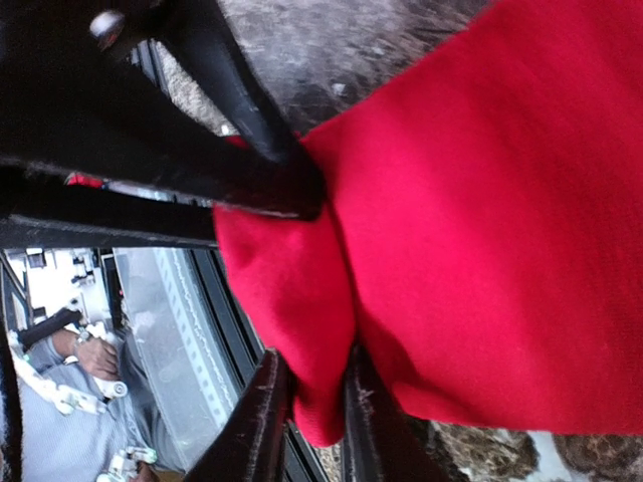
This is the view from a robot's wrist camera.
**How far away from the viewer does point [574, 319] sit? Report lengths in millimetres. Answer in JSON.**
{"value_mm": 46}

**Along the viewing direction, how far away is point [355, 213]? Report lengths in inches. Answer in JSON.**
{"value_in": 3.2}

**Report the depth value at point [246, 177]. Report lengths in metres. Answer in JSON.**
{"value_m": 0.066}

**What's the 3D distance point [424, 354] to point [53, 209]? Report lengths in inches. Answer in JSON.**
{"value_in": 3.3}

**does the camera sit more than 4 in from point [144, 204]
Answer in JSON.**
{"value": false}

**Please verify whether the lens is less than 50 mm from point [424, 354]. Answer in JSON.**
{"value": false}

